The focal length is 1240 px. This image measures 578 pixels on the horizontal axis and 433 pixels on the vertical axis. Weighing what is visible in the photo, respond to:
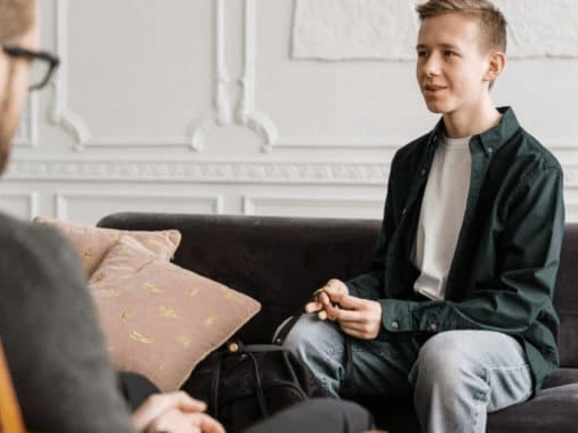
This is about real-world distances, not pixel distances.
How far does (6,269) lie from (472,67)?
6.57 ft

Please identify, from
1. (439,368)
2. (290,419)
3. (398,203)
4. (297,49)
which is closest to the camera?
(290,419)

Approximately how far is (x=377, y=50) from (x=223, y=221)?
1.41m

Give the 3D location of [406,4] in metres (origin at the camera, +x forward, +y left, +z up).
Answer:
(4.41, -0.42, 0.76)

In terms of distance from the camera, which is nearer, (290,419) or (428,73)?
(290,419)

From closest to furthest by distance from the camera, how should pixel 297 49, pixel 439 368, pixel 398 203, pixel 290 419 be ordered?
1. pixel 290 419
2. pixel 439 368
3. pixel 398 203
4. pixel 297 49

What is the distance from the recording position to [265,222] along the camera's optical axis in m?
3.26

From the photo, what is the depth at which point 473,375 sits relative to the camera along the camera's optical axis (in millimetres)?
2539

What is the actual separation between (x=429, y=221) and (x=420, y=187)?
0.09 m

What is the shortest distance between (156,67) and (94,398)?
3782 millimetres

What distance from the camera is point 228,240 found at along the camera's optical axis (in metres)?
3.26

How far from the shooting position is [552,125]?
14.1 ft

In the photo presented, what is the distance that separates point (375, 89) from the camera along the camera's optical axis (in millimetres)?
4506

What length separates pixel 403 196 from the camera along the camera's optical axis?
9.94 ft

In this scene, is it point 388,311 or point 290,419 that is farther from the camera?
point 388,311

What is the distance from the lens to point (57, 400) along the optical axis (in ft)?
3.63

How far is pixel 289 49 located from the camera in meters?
4.62

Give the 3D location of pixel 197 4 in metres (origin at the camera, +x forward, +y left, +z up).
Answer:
(4.75, 0.35, 0.81)

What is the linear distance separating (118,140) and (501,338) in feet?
8.40

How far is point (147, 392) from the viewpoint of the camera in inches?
68.6

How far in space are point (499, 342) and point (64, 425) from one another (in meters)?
1.64

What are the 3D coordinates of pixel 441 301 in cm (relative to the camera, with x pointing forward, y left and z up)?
(276, -34, -19)
